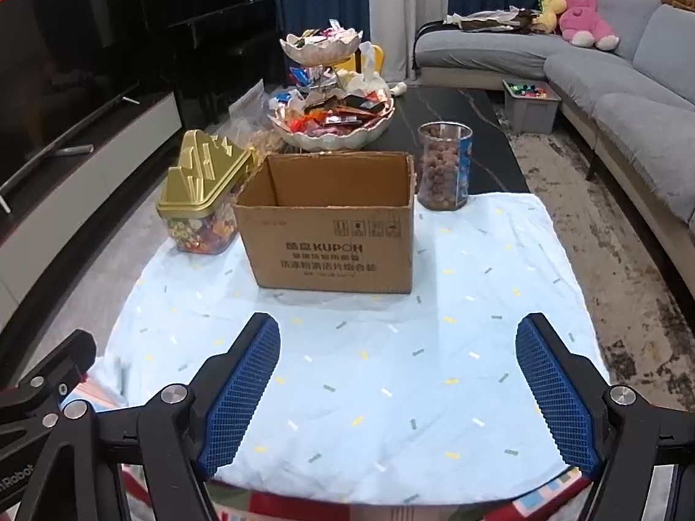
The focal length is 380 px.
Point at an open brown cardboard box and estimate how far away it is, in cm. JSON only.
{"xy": [331, 214], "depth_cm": 45.5}
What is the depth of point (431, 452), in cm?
34.4
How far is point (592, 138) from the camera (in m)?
1.471
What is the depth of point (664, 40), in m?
1.537
